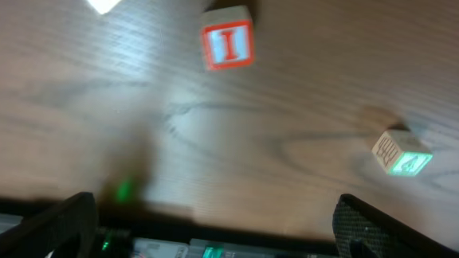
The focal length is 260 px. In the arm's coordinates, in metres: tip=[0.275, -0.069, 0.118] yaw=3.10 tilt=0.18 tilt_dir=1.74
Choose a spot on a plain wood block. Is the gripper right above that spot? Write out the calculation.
Plain wood block: pixel (403, 154)
Spot straight below the gripper: (206, 58)
Offset right in the image ~ 0.170 m
Offset up in the image ~ -0.076 m
Image right, in the arm's axes = (cos(yaw), sin(yaw)) = (cos(3.10), sin(3.10)) = (-0.999, 0.042)
Image up, in the arm's axes = (-sin(yaw), cos(yaw)) = (-0.042, -0.999)
Move = offset right * image right + offset up * image up = 0.170 * (-0.999, 0.042) + (-0.076) * (-0.042, -0.999) = (-0.167, 0.083) m
New position = tip + move = (0.275, -0.069) + (-0.167, 0.083) = (0.108, 0.014) m
Distance to move = sqrt((-0.167)**2 + 0.083**2) = 0.186 m
Lined up (within 0.02 m)? 0.186 >= 0.02, so no
